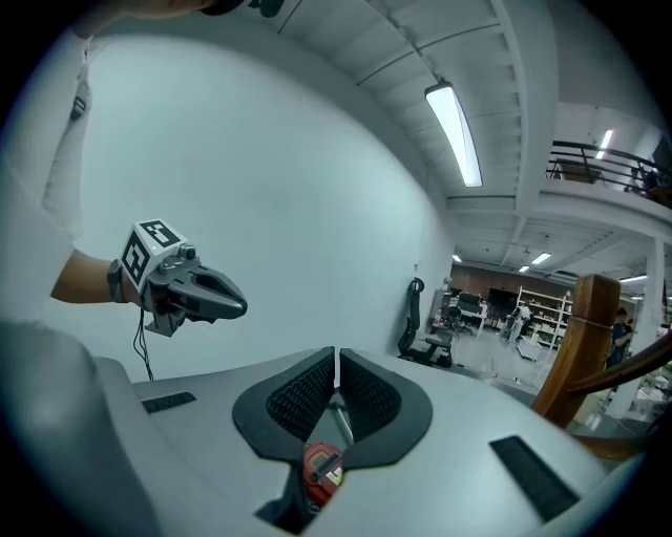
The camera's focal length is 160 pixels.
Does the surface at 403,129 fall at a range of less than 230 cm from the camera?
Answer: yes
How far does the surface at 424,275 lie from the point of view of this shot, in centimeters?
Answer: 192.8 cm
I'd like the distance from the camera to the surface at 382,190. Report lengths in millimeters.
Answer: 1138 mm
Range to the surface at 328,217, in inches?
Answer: 34.9 in
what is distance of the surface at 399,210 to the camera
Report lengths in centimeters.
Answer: 132.6 cm
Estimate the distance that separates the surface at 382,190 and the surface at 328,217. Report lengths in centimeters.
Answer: 58.0 cm
